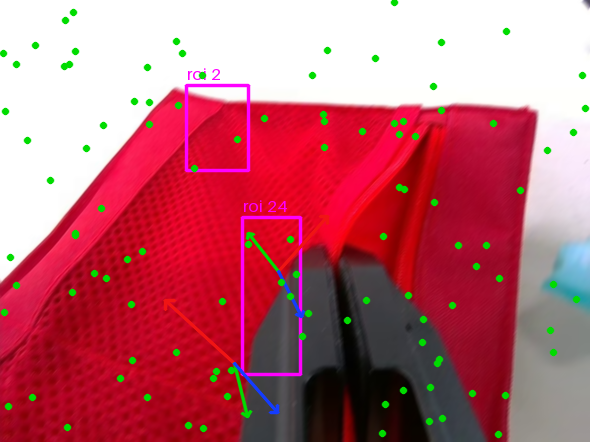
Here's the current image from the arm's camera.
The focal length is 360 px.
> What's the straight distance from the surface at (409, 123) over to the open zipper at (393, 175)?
3.2 centimeters
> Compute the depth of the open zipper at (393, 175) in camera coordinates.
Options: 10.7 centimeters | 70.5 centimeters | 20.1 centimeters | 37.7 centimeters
10.7 centimeters
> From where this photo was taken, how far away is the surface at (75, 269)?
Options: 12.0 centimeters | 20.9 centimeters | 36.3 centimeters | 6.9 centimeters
12.0 centimeters
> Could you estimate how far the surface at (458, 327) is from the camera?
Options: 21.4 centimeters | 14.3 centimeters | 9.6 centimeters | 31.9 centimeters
9.6 centimeters
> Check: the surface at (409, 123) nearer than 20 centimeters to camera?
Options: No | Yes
Yes
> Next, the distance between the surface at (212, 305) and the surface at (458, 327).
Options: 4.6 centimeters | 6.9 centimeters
6.9 centimeters
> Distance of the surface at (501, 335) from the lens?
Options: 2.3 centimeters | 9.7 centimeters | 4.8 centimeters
9.7 centimeters
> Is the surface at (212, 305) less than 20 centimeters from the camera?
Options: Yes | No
Yes
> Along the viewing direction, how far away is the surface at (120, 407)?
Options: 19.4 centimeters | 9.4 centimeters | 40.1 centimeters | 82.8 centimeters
9.4 centimeters
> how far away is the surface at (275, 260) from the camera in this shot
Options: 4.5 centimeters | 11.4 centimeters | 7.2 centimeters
11.4 centimeters
